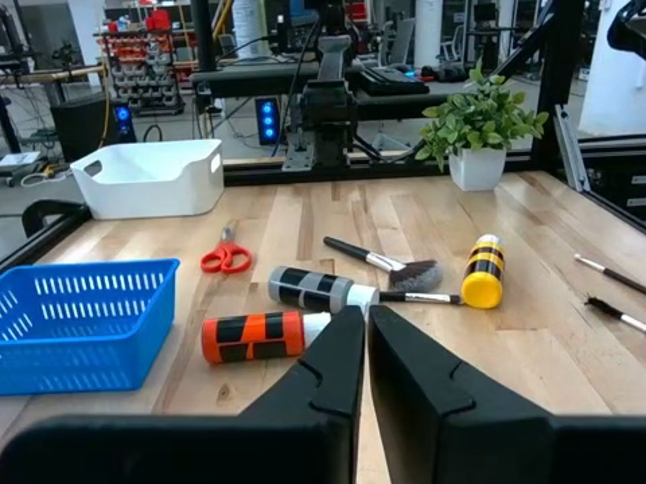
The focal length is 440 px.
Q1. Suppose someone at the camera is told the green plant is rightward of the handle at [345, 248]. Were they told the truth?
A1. Yes

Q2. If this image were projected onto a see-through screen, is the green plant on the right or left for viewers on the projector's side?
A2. Right

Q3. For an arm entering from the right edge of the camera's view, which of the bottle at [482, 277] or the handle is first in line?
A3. The bottle

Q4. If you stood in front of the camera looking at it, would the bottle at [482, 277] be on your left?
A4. Yes

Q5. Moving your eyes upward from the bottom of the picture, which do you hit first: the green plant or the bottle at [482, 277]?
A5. The bottle

